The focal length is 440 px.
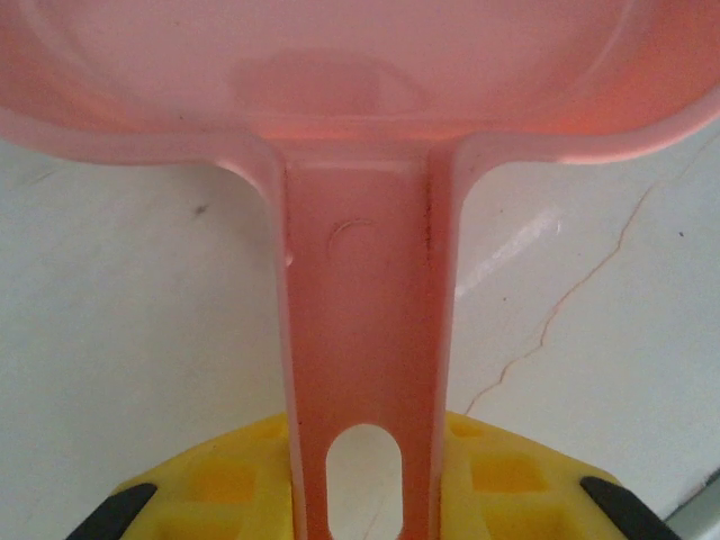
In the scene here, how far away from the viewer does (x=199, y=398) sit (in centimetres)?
9.6

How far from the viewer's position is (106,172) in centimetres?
8.6

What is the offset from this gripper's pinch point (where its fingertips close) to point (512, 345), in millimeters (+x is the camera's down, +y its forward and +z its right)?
(-16, 16, 36)

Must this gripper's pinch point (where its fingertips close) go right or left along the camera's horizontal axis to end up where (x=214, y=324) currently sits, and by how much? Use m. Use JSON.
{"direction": "left", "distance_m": 0.033}

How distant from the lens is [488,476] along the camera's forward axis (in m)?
0.067

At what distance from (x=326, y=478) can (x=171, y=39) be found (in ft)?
0.283

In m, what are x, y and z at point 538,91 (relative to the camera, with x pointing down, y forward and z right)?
(-0.038, 0.095, 0.038)

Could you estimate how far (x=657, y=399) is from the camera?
121 mm

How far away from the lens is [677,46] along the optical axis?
0.261 feet

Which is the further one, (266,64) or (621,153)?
(266,64)

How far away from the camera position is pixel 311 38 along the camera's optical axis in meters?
0.088

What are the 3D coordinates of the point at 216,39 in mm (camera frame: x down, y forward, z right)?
(-45, 86, -28)

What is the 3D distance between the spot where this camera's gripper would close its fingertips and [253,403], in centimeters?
2.6

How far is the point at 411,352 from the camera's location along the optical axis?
0.240 feet

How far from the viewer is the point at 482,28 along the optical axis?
0.092 meters

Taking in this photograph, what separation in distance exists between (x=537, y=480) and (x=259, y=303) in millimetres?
62

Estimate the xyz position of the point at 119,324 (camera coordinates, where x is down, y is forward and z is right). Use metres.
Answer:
(0.011, 0.090, -0.049)

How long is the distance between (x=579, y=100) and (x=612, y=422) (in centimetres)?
8.4

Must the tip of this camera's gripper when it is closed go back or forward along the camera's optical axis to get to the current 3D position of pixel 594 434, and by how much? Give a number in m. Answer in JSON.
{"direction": "forward", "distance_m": 0.025}

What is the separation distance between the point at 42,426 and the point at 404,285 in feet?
0.266

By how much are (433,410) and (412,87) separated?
65 millimetres

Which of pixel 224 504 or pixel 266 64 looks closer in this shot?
pixel 224 504

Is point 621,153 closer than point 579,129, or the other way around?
point 621,153

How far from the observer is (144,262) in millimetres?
89

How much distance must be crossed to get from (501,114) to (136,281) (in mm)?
85
